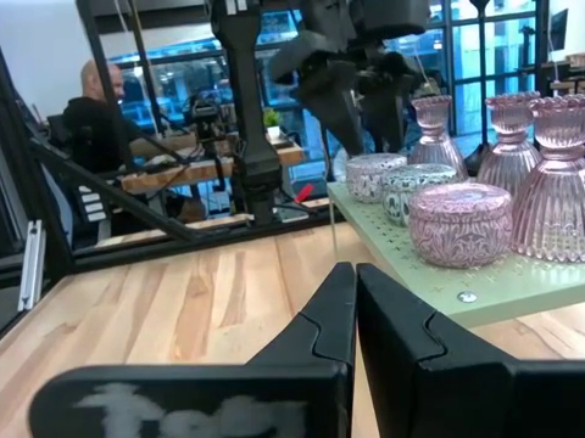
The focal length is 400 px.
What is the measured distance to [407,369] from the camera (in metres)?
0.06

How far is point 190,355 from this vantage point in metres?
0.43

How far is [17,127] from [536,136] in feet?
2.32

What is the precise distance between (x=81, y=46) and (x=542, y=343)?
400.5 cm

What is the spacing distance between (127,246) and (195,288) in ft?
0.83

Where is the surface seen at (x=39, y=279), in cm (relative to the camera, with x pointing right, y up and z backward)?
(-39.9, -9.6, -65.7)

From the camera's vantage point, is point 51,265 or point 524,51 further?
point 524,51

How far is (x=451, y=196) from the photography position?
0.780 feet

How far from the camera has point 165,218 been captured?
732mm

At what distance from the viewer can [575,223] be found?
21.5 cm

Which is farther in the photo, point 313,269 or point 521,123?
point 313,269

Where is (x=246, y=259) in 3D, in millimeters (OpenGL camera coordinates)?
(-73, -67, -661)

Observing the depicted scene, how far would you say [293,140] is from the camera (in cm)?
192.8

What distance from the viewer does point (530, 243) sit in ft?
0.75

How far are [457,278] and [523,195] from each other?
2.94 inches

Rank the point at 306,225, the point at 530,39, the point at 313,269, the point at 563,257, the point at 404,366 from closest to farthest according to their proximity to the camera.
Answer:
1. the point at 404,366
2. the point at 563,257
3. the point at 313,269
4. the point at 306,225
5. the point at 530,39

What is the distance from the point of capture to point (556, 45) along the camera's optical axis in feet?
11.07
